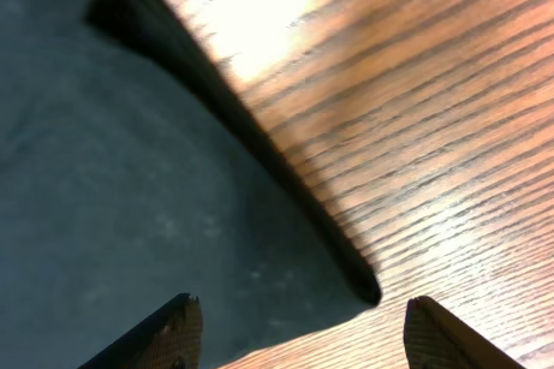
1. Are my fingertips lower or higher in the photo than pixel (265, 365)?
higher
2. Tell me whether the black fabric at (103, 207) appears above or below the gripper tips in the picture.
above
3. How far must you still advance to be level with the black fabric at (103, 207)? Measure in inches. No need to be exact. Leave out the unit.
2
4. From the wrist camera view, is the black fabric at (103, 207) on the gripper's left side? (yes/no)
yes
